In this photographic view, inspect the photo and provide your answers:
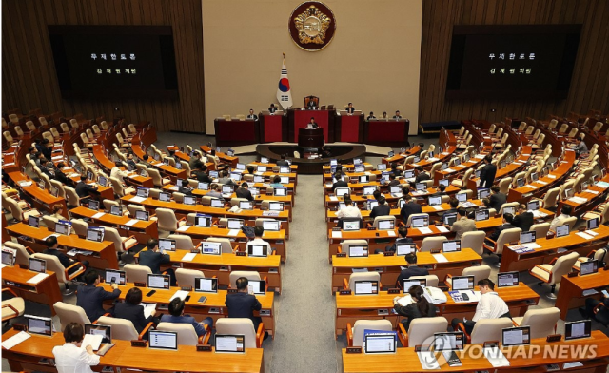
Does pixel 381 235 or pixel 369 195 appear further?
pixel 369 195

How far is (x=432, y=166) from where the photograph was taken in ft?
48.1

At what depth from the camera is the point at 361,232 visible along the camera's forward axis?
9180 mm

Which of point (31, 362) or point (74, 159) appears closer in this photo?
point (31, 362)

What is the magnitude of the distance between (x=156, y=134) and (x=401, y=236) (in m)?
16.9

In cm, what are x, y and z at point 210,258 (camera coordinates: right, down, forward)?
(-172, 132, 805)

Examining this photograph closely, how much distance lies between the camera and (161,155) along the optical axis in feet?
51.5

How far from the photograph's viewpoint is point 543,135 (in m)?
17.5

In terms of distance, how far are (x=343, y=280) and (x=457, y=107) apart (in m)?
16.8

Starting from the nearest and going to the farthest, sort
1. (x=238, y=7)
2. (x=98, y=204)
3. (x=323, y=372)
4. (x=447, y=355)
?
(x=447, y=355), (x=323, y=372), (x=98, y=204), (x=238, y=7)

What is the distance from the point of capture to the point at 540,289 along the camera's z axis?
838 centimetres

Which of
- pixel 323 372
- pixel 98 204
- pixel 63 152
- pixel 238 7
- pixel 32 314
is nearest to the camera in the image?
pixel 323 372

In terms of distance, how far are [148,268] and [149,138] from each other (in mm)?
14718

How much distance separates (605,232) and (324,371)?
21.1 feet

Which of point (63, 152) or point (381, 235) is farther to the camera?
point (63, 152)

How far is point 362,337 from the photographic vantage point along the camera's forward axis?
581 cm

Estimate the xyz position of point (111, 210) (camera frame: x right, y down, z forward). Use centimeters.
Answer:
(-449, 57, 1024)

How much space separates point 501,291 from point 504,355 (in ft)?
5.57

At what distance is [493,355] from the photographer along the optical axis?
542 centimetres

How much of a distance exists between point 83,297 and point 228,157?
10.6m

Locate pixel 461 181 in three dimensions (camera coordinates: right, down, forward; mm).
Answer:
(4610, -154, 12945)

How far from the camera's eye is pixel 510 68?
20.5m

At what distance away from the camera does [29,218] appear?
927cm
